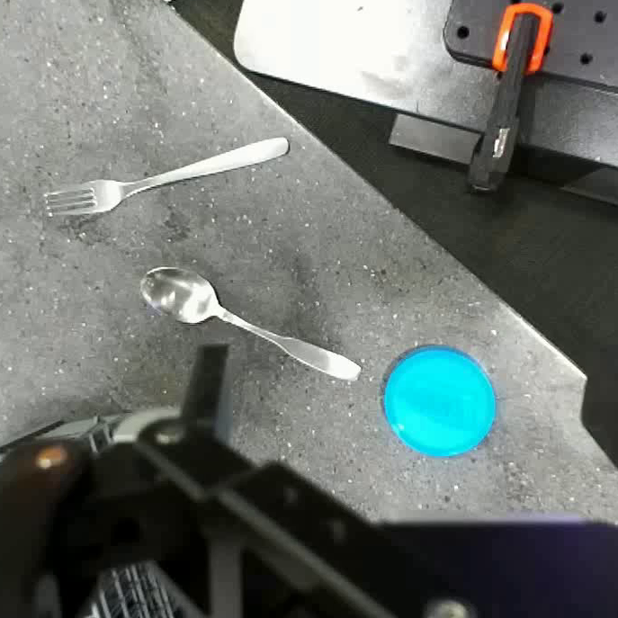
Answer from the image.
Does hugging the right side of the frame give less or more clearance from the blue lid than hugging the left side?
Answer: less
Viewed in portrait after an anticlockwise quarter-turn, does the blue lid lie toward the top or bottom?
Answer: top
